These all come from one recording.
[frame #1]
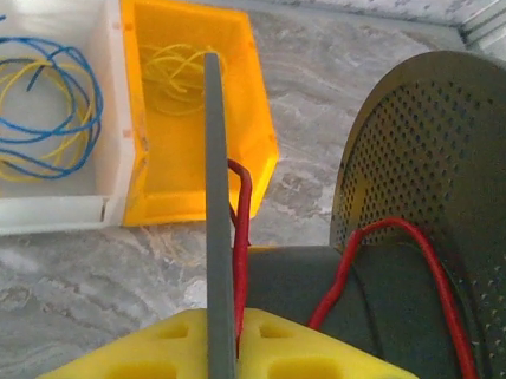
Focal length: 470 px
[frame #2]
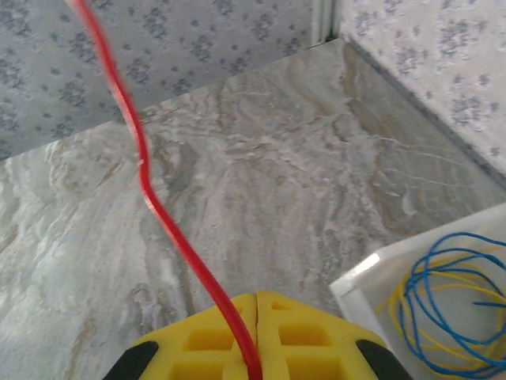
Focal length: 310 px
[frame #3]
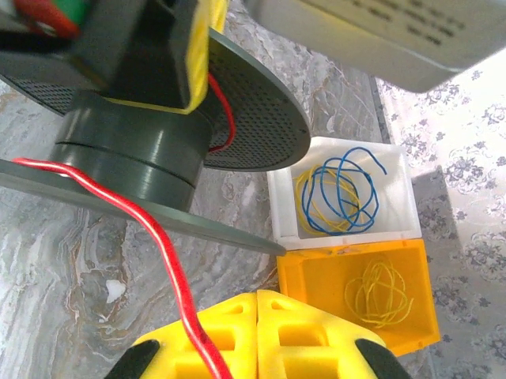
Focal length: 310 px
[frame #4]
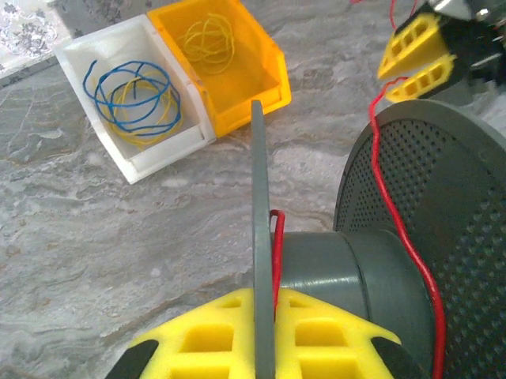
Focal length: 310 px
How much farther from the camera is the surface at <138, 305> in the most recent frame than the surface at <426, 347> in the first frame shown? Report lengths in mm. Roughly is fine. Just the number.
236
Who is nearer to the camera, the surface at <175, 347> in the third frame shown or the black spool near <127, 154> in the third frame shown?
surface at <175, 347> in the third frame shown
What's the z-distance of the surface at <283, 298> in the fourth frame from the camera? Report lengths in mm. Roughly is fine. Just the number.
83
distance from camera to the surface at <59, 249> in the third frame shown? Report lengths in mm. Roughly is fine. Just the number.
288
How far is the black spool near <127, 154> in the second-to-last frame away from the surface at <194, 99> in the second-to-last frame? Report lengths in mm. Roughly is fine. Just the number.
51
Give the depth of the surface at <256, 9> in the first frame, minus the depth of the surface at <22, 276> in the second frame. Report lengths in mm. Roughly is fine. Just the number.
158
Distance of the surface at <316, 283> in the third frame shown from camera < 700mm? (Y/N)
Y
